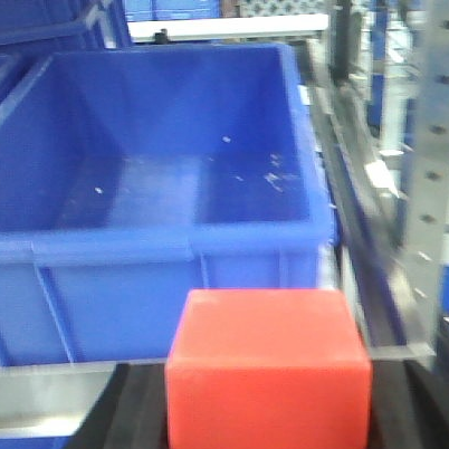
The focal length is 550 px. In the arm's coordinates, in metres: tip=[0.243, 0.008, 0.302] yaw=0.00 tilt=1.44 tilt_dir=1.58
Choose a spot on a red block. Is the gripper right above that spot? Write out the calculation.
Red block: at (268, 369)
Spot straight below the gripper: (264, 387)
Error right in the picture ≈ 0.002 m
Error up in the picture ≈ -0.024 m (measured in the arm's xy plane; from this camera angle, the point appears above the landing spot)
Picture right, in the arm's axes = (cos(yaw), sin(yaw)) = (cos(0.00), sin(0.00)) = (1.000, 0.000)
Picture up, in the arm's axes = (-sin(yaw), cos(yaw)) = (0.000, 1.000)
Move = error right * picture right + error up * picture up = 0.002 * (1.000, 0.000) + (-0.024) * (0.000, 1.000) = (0.002, -0.024) m
Goal = tip + move = (0.243, 0.008) + (0.002, -0.024) = (0.245, -0.016) m
Length of the move = sqrt(0.002^2 + (-0.024)^2) = 0.024 m
Lined up (within 0.02 m)? 0.024 >= 0.02, so no
